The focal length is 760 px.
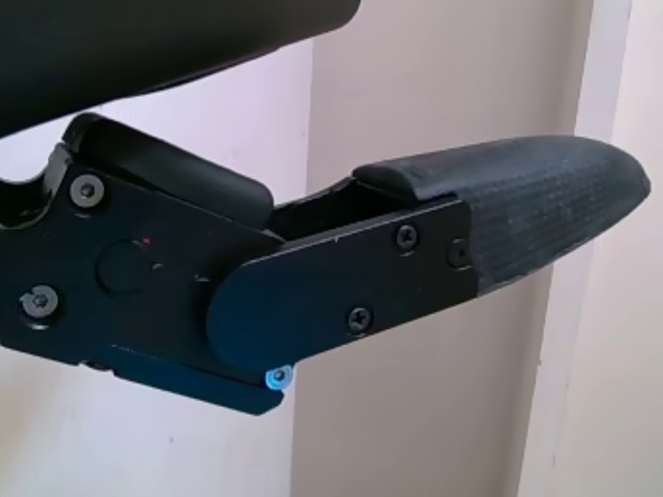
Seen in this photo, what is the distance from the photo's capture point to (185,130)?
1.324 ft

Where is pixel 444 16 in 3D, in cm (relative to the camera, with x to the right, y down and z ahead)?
(11.3, -23.3, 74.8)

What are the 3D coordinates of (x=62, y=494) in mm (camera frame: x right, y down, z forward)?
(-115, 104, 326)

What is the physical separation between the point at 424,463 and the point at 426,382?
3.77 inches

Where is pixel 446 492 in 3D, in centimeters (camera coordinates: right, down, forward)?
(12.1, 25.8, 83.4)

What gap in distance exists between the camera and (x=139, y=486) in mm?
399

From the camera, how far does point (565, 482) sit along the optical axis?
951mm

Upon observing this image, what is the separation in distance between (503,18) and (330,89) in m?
0.19

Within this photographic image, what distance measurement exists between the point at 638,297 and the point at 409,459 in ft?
1.03

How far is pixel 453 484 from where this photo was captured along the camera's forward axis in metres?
0.83

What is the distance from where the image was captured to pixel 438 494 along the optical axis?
2.742 feet

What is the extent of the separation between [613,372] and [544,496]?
22.8cm

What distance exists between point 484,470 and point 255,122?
491mm

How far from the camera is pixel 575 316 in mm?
679

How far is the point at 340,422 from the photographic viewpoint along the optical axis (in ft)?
2.69

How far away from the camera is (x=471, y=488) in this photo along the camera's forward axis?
0.83 metres

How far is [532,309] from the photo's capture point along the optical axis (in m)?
0.73

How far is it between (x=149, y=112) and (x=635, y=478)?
811mm
